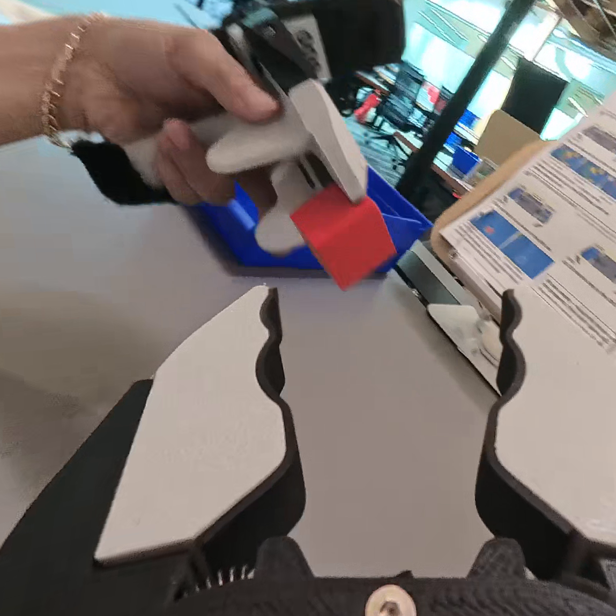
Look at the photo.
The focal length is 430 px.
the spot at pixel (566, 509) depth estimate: 0.058m
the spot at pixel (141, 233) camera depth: 0.463m
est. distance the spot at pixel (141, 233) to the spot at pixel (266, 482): 0.431m
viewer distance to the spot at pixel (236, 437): 0.080m
